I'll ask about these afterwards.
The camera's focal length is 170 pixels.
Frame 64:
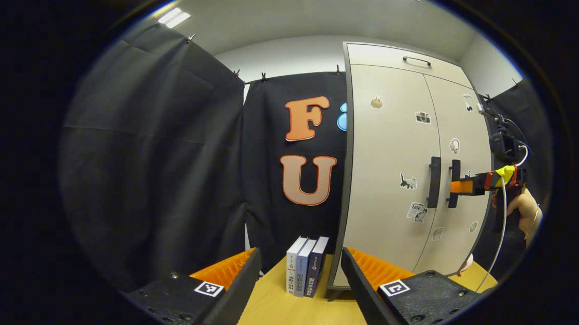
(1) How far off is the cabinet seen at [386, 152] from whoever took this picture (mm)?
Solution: 365 mm
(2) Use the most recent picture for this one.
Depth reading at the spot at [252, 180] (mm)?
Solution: 1036 mm
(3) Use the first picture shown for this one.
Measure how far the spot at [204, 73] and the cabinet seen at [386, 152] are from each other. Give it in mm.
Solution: 896 mm
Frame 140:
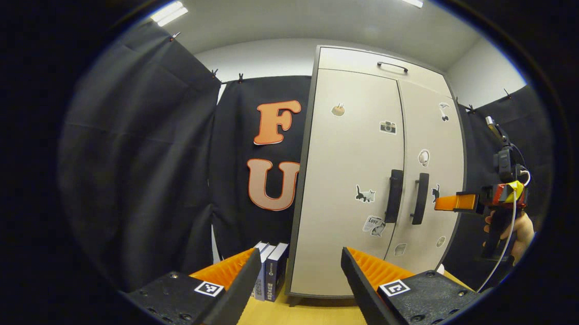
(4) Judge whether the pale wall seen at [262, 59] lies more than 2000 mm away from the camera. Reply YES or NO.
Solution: NO
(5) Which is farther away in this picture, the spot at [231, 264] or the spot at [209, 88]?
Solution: the spot at [209, 88]
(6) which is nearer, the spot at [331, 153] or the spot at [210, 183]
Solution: the spot at [331, 153]
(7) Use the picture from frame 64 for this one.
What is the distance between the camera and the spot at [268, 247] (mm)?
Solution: 1026 mm
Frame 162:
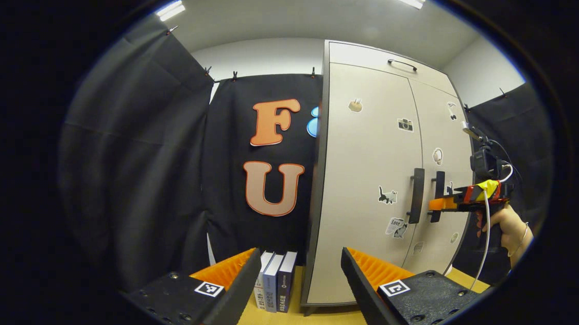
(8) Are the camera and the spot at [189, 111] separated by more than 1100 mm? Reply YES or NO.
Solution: NO
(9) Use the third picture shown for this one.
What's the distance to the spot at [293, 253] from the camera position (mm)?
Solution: 510 mm
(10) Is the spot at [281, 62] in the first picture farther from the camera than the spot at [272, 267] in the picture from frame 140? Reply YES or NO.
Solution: YES
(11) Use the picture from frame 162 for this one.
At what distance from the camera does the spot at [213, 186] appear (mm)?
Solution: 889 mm
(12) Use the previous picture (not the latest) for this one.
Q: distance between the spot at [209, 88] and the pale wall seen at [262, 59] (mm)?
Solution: 566 mm
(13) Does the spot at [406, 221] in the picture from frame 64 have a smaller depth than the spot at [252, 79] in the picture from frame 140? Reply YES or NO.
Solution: YES
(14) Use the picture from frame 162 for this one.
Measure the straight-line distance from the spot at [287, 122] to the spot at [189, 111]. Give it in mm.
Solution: 560 mm
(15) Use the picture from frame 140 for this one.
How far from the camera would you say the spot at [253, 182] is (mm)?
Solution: 961 mm
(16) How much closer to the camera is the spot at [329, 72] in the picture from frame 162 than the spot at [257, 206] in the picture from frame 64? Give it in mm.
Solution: 638 mm
